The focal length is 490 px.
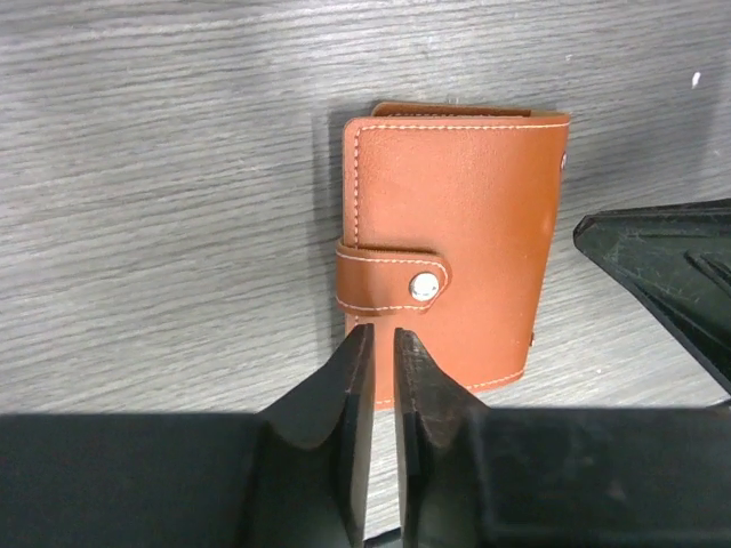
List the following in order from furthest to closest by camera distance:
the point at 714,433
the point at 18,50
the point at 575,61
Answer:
the point at 575,61, the point at 18,50, the point at 714,433

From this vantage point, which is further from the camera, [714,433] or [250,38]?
[250,38]

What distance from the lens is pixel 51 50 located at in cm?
12.5

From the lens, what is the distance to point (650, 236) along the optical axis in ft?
0.499

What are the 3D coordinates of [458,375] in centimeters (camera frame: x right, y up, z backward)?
(3.5, -3.8, -18.3)

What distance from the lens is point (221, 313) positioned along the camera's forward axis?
0.166m

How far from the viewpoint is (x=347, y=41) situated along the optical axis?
143mm

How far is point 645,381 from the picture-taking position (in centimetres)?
25.2

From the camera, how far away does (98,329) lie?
0.157 m

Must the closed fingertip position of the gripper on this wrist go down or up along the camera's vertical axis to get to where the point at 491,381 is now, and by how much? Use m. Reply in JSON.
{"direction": "down", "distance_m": 0.023}

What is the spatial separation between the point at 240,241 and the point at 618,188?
0.148 m

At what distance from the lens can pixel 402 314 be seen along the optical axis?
16.4 cm

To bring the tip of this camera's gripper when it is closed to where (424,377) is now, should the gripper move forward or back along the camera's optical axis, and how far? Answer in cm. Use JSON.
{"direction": "back", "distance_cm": 5.1}

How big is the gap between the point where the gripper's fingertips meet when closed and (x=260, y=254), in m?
0.047

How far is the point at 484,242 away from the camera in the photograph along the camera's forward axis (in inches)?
6.36

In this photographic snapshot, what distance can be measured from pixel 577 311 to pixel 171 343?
166 mm

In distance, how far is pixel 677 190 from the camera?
0.203 metres

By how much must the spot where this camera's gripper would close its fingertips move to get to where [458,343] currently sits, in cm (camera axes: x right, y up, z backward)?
(2.9, -0.6, -2.7)

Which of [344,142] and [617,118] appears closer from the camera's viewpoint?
[344,142]

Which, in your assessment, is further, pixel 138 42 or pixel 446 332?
pixel 446 332

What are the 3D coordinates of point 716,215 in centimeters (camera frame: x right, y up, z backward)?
(10.8, 1.8, -14.5)

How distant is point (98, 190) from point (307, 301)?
0.236 feet

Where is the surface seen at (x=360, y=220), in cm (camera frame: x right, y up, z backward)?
(-0.1, 1.6, -15.0)

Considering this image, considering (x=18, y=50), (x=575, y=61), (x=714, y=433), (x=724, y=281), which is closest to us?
(x=714, y=433)

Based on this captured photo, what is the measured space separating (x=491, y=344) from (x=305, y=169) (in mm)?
91

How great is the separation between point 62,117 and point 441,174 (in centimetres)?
10.4

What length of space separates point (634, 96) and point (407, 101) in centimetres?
9.1
